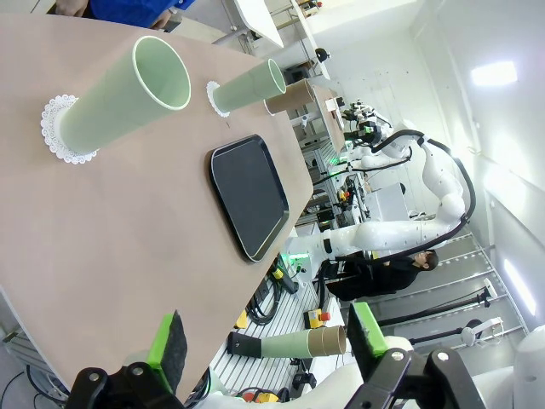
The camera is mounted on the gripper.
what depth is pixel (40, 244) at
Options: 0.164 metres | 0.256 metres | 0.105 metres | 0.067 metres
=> 0.256 metres
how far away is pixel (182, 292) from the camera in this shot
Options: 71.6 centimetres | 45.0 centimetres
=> 45.0 centimetres
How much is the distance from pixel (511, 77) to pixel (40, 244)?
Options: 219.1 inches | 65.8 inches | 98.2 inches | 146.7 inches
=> 146.7 inches
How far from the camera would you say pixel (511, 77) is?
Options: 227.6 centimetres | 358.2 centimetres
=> 227.6 centimetres
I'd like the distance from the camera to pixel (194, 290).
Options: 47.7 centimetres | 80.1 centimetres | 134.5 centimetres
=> 47.7 centimetres
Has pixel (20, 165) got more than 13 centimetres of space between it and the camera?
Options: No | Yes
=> Yes
